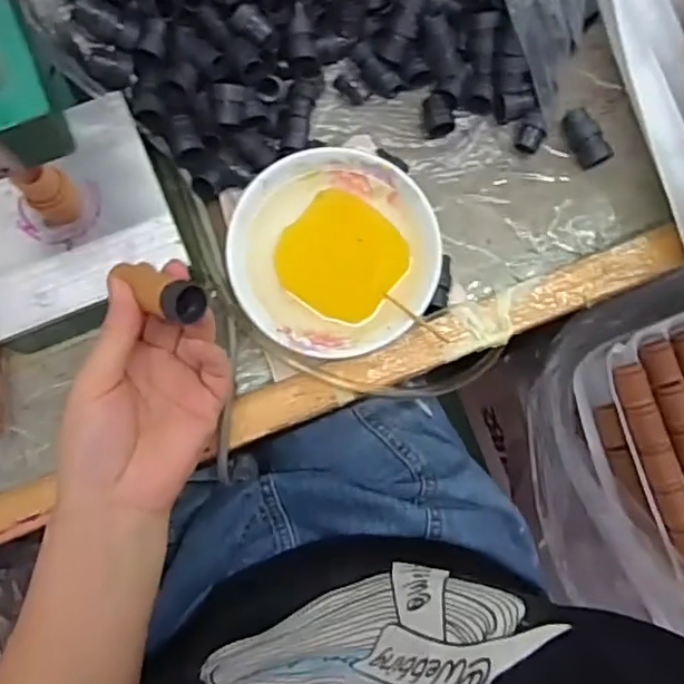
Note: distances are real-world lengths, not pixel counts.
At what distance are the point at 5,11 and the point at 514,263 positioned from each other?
1.110 feet

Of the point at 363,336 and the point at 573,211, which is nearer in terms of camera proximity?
the point at 363,336

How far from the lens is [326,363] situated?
0.438m

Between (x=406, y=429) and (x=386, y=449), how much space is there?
0.024 m

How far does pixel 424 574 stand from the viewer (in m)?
0.355

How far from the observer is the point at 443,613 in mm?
315

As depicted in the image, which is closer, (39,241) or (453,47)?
(39,241)

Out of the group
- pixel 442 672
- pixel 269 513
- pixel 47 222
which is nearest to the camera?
pixel 442 672

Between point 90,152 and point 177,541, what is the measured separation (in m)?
0.274

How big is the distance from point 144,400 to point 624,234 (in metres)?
0.339

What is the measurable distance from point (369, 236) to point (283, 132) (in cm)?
9.4

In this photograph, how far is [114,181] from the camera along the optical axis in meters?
0.466

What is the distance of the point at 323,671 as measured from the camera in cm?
31.9

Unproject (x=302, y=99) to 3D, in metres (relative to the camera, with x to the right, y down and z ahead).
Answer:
(-0.027, -0.165, 0.470)

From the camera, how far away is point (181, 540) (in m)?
0.487

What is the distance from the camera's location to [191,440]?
0.366 m

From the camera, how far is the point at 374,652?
1.082 feet

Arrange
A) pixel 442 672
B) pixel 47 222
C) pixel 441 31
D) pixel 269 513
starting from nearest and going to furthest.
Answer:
pixel 442 672
pixel 47 222
pixel 441 31
pixel 269 513

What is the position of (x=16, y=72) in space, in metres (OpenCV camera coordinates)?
(-0.114, -0.094, 0.241)

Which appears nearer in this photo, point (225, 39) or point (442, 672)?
point (442, 672)

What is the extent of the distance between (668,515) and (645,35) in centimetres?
37.2

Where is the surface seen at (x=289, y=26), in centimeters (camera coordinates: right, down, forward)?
(-3.4, -20.5, 44.7)

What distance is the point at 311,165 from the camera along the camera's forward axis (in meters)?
0.450
